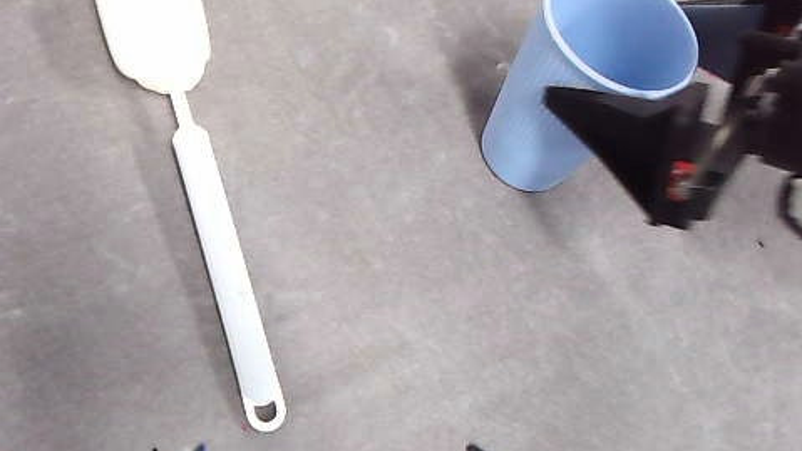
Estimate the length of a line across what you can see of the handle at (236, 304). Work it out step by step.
Physical span ≈ 16.8 cm
Endpoints: (188, 123), (270, 429)
Span in pixels = √((270 − 188)² + (429 − 123)²) = 317 px
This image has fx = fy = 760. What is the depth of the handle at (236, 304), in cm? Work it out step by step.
Depth = focal length × physical span ÷ span in pixels = 760 × 16.8 ÷ 317 = 40.3 cm
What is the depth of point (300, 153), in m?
0.440
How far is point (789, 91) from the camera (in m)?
0.328
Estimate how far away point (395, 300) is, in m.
0.414
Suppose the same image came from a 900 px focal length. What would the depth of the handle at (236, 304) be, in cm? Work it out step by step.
Depth = focal length × physical span ÷ span in pixels = 900 × 16.8 ÷ 317 = 47.7 cm
